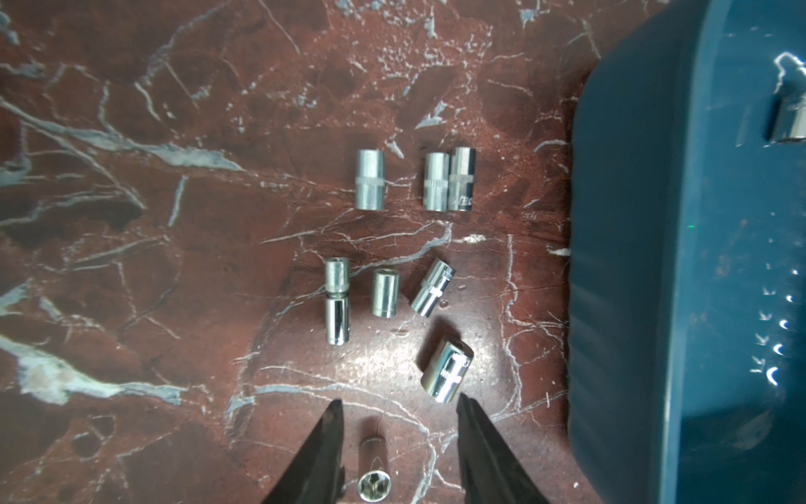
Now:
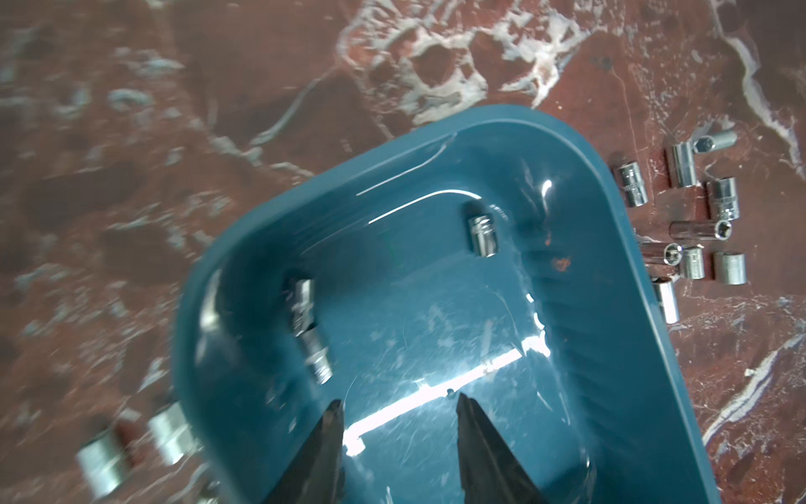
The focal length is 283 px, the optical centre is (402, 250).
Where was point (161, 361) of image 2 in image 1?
[446, 108]
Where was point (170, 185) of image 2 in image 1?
out of view
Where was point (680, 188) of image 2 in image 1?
out of view
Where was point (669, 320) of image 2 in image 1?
out of view
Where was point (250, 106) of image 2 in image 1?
out of view
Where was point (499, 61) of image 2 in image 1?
out of view
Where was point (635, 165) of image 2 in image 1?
out of view
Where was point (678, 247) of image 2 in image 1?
out of view
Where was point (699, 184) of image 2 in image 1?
out of view
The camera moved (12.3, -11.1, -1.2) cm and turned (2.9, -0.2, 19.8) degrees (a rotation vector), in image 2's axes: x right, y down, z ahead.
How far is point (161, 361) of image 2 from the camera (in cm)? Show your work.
Match in image 1: (446, 108)
Lens distortion: small, but non-square pixels can throw off triangulation
Depth by eye ~ 14.5 cm
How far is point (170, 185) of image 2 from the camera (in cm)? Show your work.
Match in image 1: out of view, so can't triangulate
Depth by eye ~ 14.1 cm
